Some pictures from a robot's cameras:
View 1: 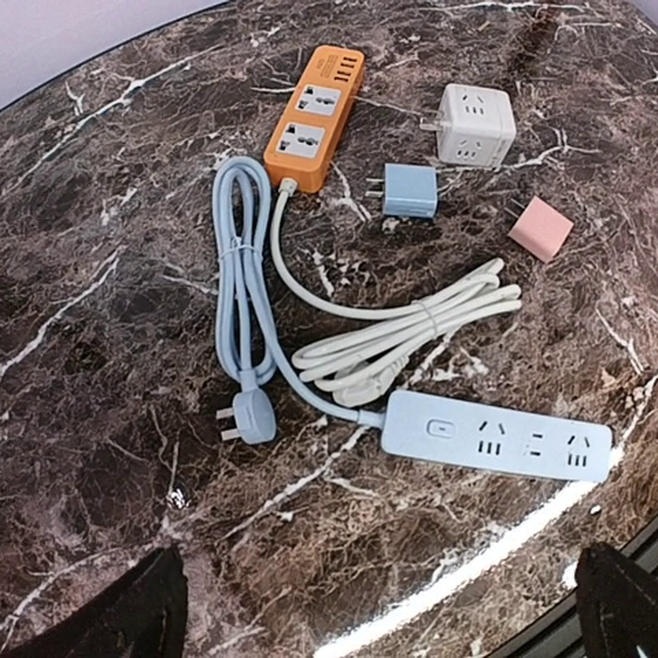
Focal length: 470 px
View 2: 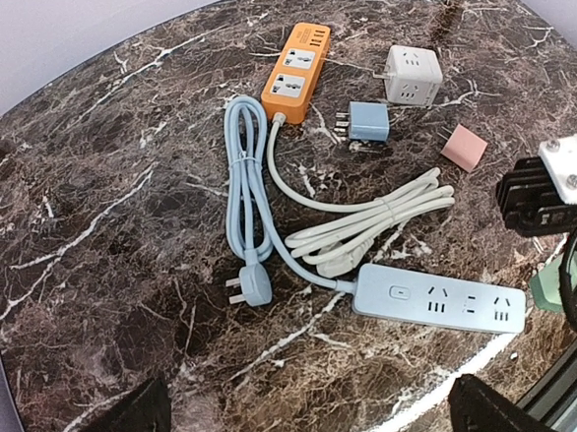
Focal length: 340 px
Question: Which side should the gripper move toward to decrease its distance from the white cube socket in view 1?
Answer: Right

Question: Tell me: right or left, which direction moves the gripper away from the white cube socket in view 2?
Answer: Left

